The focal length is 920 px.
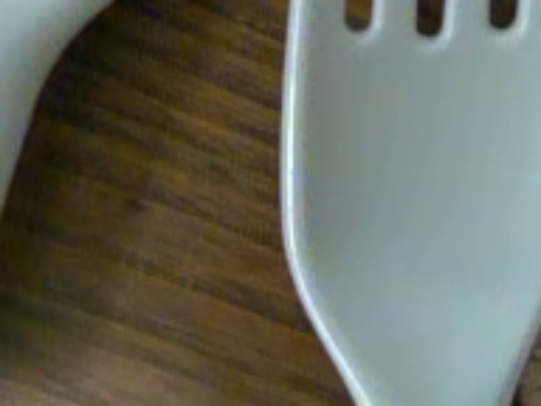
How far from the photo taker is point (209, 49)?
0.280ft

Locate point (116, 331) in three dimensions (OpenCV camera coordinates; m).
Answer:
(-0.015, 0.013, 0.093)

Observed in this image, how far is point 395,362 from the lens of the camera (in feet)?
0.266

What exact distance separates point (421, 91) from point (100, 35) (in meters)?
0.030

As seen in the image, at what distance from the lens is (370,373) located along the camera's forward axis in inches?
3.21

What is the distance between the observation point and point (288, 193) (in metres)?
0.082

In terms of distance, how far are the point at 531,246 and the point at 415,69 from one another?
19 mm

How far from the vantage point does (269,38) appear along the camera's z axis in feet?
0.277

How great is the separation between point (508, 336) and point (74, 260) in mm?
42

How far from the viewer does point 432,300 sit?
0.262ft

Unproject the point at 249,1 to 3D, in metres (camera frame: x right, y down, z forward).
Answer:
(-0.002, -0.018, 0.084)

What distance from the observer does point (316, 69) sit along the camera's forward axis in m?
0.079

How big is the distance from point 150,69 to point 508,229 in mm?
36

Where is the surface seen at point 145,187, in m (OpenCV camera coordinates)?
(-0.011, -0.001, 0.089)

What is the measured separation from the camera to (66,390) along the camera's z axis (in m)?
0.095

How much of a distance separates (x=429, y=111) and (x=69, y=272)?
3.9 cm

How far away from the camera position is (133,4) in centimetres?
8.5

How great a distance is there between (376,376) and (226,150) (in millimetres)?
25
